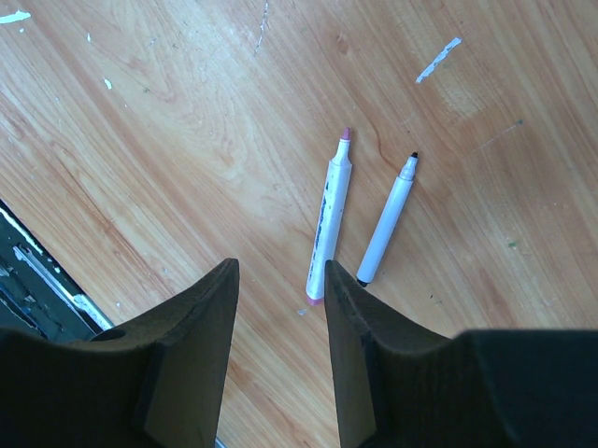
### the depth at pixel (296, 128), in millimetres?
203mm

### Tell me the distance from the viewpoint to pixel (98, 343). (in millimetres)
68mm

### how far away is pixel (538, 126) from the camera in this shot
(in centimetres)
17.7cm

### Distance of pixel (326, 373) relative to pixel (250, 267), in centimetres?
9.8cm

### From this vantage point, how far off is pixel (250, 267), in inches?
9.6in

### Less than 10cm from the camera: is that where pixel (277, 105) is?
no

